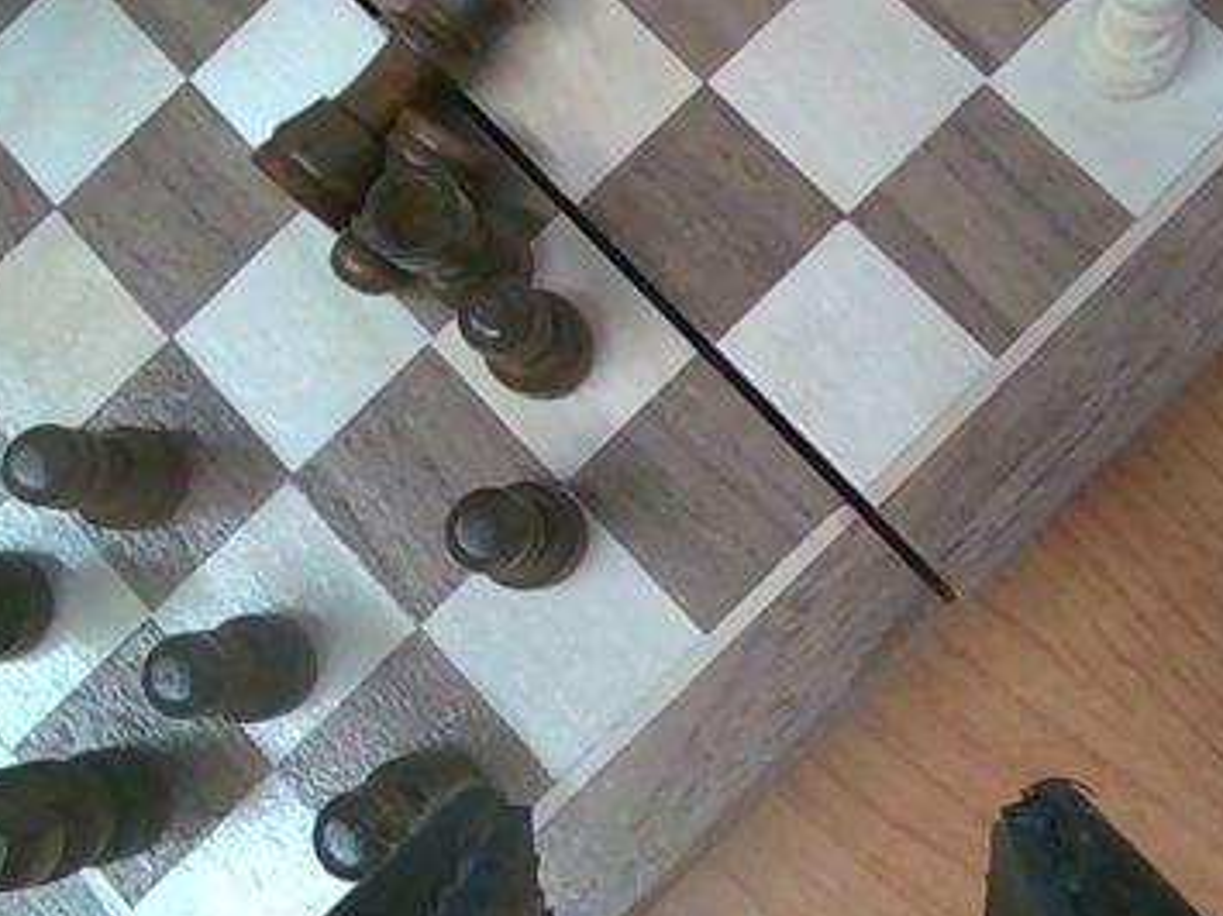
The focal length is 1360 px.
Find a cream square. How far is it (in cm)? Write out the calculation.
Location: (849, 84)
Endpoints: (781, 15), (913, 146)
Apparent size = √((913 − 781)² + (146 − 15)²) = 186 px
Real size ≈ 2.9 cm
Distance = focal length × real size / apparent size = 1360 × 2.9 / 186 = 21.2 cm
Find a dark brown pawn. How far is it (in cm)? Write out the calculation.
Location: (118, 480)
Endpoints: (1, 474), (183, 480)
Apparent size = √((183 − 1)² + (480 − 474)²) = 182 px
Real size ≈ 2.7 cm
Distance = focal length × real size / apparent size = 1360 × 2.7 / 182 = 20.2 cm
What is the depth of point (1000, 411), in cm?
19.5
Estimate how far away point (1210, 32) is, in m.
0.20
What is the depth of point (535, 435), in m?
0.20
